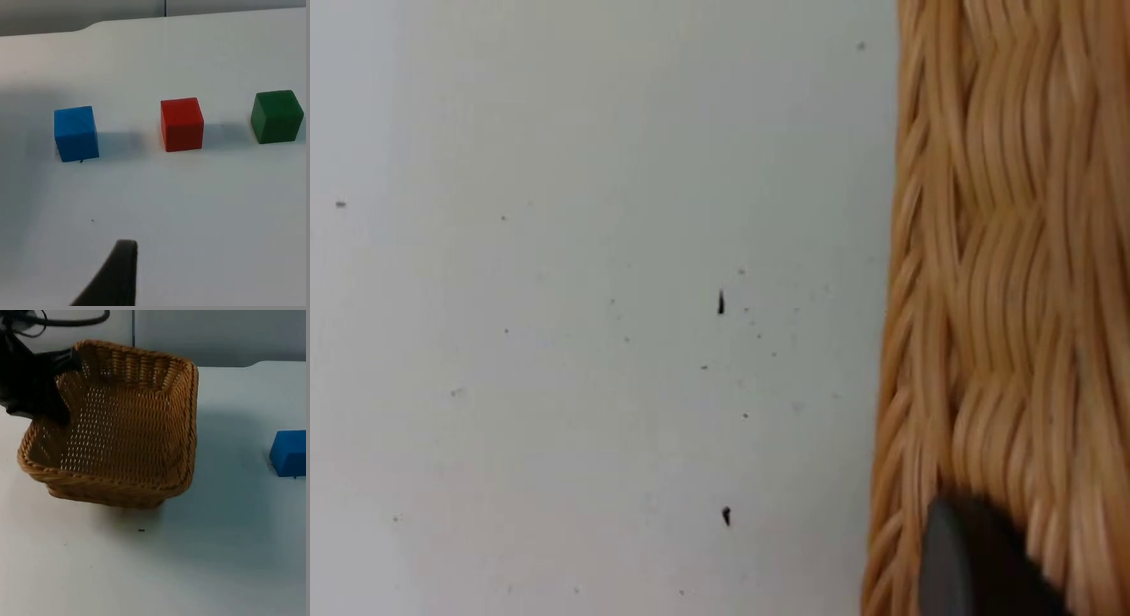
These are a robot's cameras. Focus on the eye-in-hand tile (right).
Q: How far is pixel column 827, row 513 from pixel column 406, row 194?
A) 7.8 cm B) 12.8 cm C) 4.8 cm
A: B) 12.8 cm
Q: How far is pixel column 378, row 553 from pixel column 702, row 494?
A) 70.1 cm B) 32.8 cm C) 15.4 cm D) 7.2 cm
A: D) 7.2 cm
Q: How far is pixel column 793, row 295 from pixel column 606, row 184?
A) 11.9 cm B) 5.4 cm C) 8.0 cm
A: B) 5.4 cm
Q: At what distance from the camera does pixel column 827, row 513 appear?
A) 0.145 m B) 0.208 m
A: B) 0.208 m
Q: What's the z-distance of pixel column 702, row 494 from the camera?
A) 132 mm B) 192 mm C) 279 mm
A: B) 192 mm
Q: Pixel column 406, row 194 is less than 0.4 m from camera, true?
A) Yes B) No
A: A) Yes
